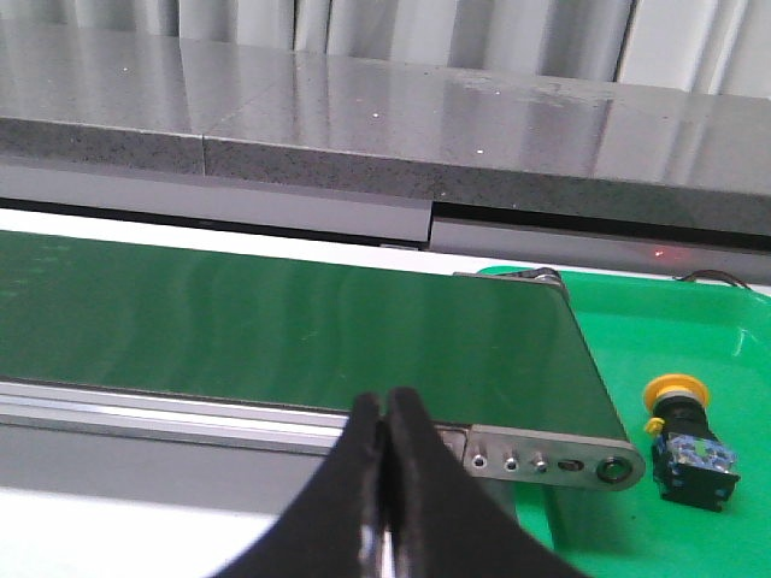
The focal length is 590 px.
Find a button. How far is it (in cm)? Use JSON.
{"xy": [683, 435], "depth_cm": 33.5}
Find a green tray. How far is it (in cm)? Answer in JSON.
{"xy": [676, 336], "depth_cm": 48.3}
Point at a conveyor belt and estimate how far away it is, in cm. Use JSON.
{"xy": [302, 336], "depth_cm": 32.4}
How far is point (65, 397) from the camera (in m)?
0.273
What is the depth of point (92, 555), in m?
0.272
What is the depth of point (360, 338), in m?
0.327
